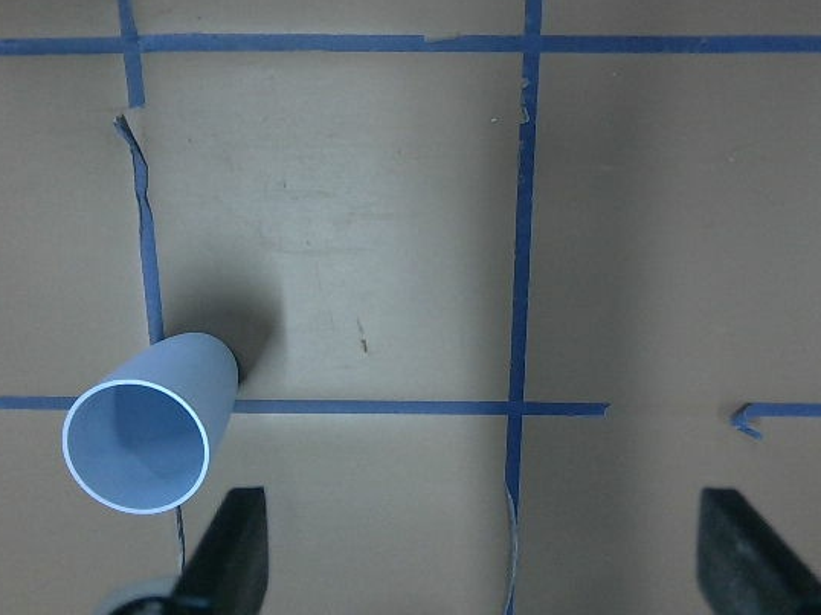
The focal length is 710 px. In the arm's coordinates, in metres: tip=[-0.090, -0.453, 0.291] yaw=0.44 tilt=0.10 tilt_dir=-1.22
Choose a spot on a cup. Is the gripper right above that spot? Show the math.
Cup: at (141, 435)
Where the gripper would land: (448, 244)
Offset right in the image ≈ -0.191 m
Offset up in the image ≈ -0.108 m
Image right, in the arm's axes = (cos(yaw), sin(yaw)) = (cos(0.44), sin(0.44)) = (0.905, 0.426)
Image up, in the arm's axes = (-sin(yaw), cos(yaw)) = (-0.426, 0.905)
Move = offset right · image right + offset up · image up = -0.191 · (0.905, 0.426) + (-0.108) · (-0.426, 0.905) = (-0.127, -0.179) m
New position = tip + move = (-0.090, -0.453) + (-0.127, -0.179) = (-0.217, -0.632) m
Length of the move = √((-0.127)² + (-0.179)²) = 0.219 m
Lined up (within 0.02 m)? 0.219 ≥ 0.02, so no
